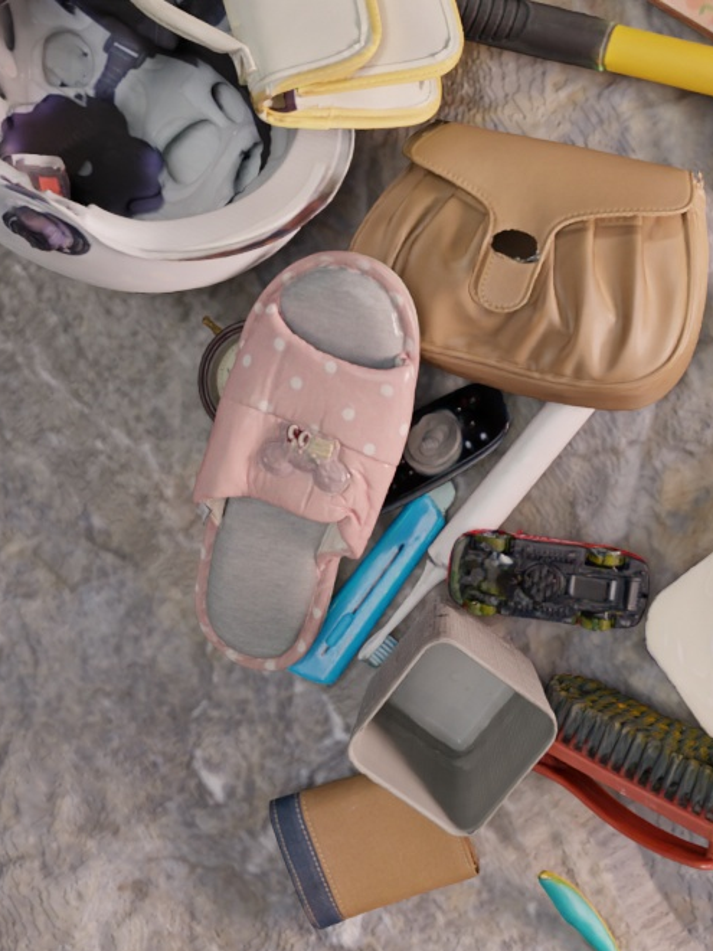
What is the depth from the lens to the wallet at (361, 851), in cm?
83.6
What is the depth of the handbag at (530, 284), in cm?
75.6
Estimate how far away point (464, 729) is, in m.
0.726
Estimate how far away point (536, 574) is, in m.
0.772
